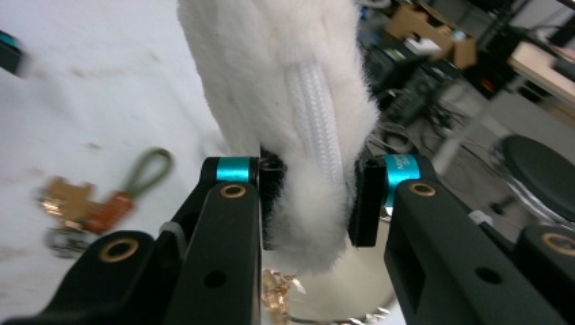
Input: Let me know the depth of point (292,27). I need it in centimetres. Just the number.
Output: 9.0
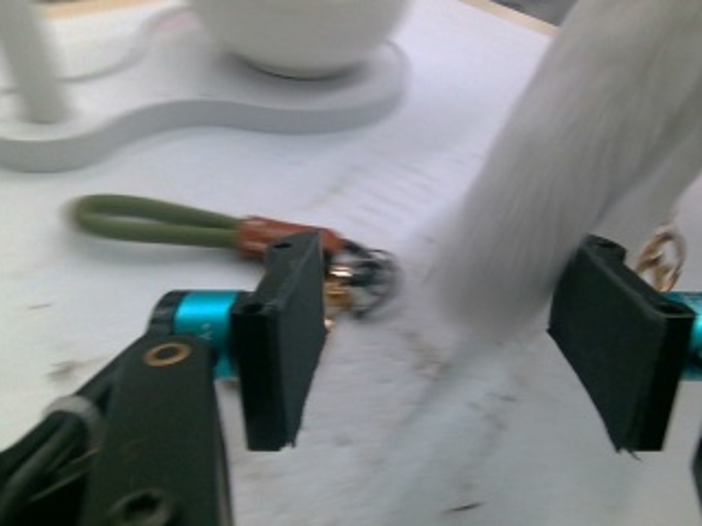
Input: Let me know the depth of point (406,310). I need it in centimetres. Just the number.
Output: 18.8
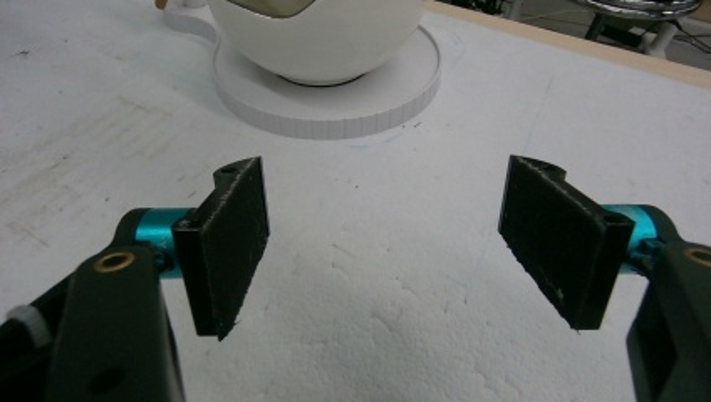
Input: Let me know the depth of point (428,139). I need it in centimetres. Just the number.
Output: 22.6
